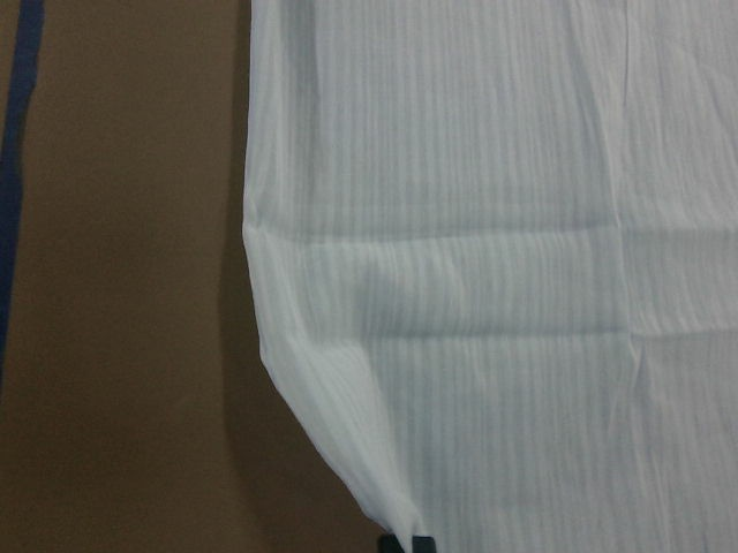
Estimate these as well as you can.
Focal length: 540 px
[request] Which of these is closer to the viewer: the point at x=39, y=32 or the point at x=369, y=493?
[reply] The point at x=369, y=493, I think.
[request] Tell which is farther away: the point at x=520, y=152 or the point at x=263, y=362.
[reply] I think the point at x=520, y=152.
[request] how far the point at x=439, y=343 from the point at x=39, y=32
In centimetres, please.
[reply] It's about 20.5cm.
